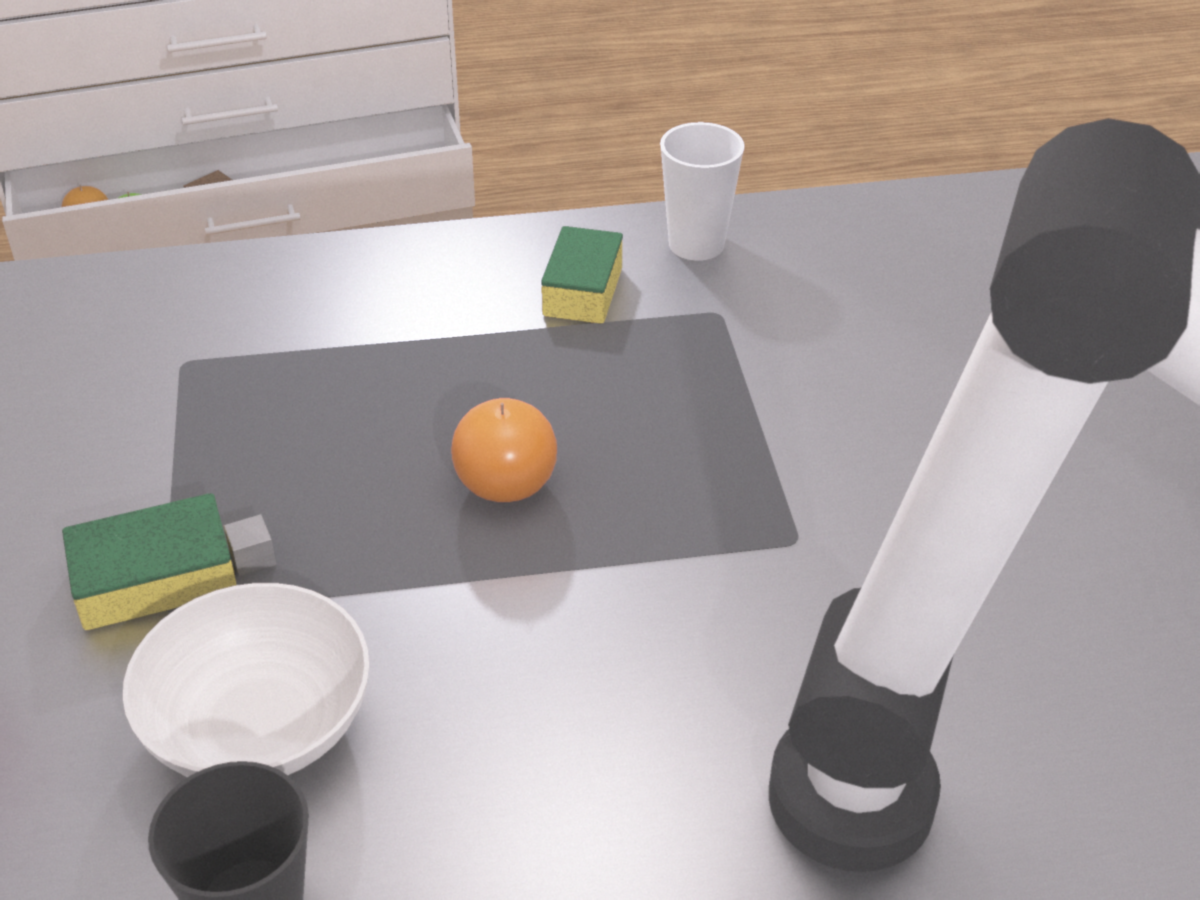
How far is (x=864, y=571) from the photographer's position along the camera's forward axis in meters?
1.146

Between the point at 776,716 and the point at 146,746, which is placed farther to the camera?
the point at 776,716

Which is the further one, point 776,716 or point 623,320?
point 623,320

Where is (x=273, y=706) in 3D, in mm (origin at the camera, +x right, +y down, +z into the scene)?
(-221, 173, 1048)

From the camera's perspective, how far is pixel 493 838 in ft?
3.207

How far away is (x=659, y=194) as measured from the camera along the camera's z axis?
269.7cm

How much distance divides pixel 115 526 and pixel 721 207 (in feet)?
1.964

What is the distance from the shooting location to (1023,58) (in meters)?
3.055

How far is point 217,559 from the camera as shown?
1.099 m

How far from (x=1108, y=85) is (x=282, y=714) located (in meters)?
2.437

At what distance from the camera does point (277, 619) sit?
42.30 inches

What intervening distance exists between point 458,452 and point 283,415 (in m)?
0.189

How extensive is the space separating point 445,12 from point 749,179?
66.0cm

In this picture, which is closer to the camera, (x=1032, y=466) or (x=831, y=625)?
(x=1032, y=466)

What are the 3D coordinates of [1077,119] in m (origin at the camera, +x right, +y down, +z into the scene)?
(0.890, -0.616, 2.887)

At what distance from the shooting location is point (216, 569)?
1.103 metres

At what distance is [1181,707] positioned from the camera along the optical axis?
1.056m

